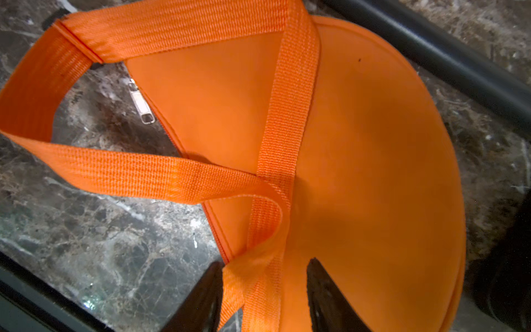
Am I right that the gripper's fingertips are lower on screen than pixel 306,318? no
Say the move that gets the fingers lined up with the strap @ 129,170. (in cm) left 7.5 cm, up 4.0 cm
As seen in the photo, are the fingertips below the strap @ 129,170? yes
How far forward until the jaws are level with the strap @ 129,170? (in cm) 2.6 cm
